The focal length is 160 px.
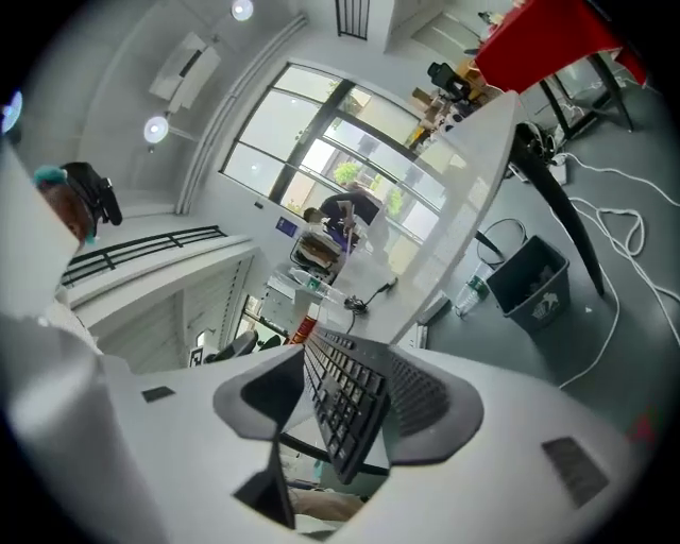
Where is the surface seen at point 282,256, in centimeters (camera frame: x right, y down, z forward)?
(-127.2, -23.9, 327.5)

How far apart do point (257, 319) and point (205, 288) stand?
139.4cm

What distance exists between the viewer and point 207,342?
2.72 metres

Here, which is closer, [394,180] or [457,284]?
[457,284]

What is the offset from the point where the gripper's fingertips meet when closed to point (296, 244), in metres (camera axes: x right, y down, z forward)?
(-0.841, -0.485, 2.828)

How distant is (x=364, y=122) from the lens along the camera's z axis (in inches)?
99.74

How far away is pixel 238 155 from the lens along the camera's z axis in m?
2.68

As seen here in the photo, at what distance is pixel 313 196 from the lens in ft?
10.32

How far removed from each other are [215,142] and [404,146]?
3990 millimetres

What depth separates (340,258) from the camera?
3004 mm

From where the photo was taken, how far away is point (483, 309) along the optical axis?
1.741 feet

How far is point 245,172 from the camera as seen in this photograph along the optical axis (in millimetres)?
2813

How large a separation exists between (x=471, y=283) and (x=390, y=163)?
3.15 metres

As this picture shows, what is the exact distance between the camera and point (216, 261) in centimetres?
216.1

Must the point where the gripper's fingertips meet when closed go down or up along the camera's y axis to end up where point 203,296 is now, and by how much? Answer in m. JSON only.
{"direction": "down", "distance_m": 0.507}

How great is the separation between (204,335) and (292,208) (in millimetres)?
3297

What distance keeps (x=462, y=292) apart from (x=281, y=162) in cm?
368.0

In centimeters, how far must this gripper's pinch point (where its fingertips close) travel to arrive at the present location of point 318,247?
281.8

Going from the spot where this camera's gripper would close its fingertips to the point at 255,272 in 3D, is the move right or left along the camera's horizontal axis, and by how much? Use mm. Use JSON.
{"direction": "left", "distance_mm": 1884}

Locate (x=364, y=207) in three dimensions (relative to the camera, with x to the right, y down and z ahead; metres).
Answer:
(0.284, -0.747, 1.911)

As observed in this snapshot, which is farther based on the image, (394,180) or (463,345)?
(394,180)

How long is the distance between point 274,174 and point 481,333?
3825mm

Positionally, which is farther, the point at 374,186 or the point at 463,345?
the point at 374,186

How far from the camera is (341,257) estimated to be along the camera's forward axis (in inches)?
118.01

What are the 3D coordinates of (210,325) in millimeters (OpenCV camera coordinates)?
(-2880, 1272, 2833)
